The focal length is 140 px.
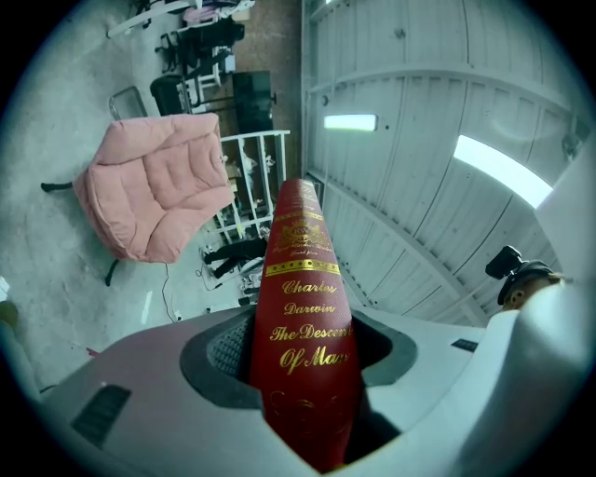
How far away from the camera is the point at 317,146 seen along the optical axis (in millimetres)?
3222

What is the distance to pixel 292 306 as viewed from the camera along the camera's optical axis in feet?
0.262

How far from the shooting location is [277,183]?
3.421 m

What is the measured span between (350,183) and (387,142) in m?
1.088

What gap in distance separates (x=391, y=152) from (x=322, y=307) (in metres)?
2.274

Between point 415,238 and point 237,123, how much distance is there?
11.790ft

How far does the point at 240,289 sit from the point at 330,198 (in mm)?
3446

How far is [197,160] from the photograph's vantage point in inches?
28.42

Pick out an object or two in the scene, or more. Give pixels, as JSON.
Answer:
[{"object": "armchair", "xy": [149, 196]}]

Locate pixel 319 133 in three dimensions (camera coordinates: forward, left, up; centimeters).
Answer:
(292.5, -46.6, 247.3)

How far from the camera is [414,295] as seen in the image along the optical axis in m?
1.729

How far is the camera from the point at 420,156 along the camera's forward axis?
122.2 cm

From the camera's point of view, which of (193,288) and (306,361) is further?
(193,288)

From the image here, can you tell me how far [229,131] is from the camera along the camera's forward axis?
227.5 cm

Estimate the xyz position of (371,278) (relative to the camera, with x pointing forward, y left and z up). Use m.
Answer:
(2.684, -1.466, -0.864)

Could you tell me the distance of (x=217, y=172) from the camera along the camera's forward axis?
33.41 inches

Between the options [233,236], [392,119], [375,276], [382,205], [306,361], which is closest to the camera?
[306,361]

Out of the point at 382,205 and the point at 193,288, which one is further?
the point at 382,205
